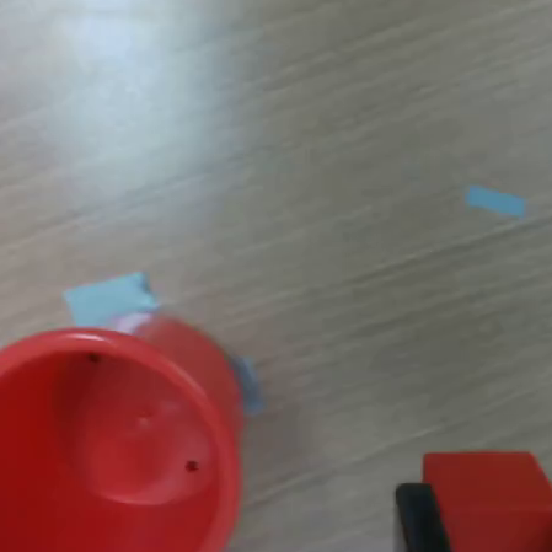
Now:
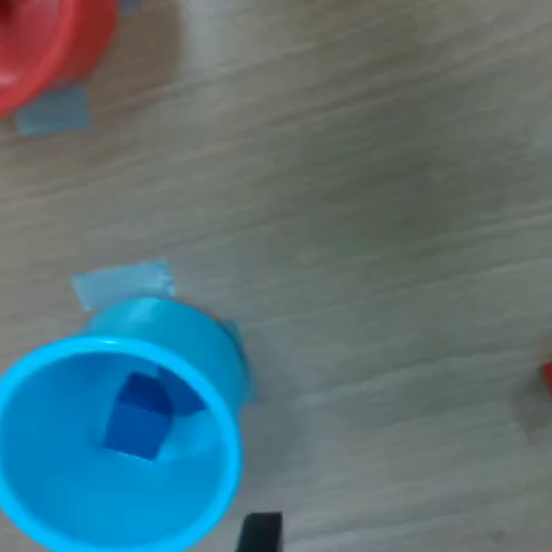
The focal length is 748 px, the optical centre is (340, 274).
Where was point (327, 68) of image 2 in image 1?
[453, 449]
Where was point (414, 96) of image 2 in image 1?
[546, 469]
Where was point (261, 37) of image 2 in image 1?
[384, 426]
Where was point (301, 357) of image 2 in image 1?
out of view
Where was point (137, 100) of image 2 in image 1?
[261, 496]
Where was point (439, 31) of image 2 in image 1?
out of view
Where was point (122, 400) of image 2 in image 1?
out of view
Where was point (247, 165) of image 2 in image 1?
[377, 549]
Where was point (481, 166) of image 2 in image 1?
out of view
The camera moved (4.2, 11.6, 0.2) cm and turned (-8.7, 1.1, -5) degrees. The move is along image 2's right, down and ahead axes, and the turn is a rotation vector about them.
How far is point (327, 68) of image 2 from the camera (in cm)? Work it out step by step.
Same point in image 1: (453, 449)
Lens distortion: small
Corrected for the turn = (453, 449) rotated by (8.7, -1.1, 5) degrees = (425, 341)
Parallax in y = 341 - 68 = 273 px
Pixels from centre = 341 - 274 = 67 px
Depth = (focal length · move down - pixels from centre · move ahead) / parallax = (748 · 11.6 - 67 · 0.2) / 273 = (8676.8 - 13.4) / 273 = 8663.4 / 273 = 31.7 cm
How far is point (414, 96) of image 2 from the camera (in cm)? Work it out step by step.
Same point in image 1: (546, 469)
Lens distortion: small
Corrected for the turn = (546, 469) rotated by (8.7, -1.1, 5) degrees = (513, 367)
Parallax in y = 367 - 96 = 271 px
Pixels from centre = 367 - 274 = 93 px
Depth = (focal length · move down - pixels from centre · move ahead) / parallax = (748 · 11.6 - 93 · 0.2) / 271 = (8676.8 - 18.6) / 271 = 8658.2 / 271 = 31.9 cm
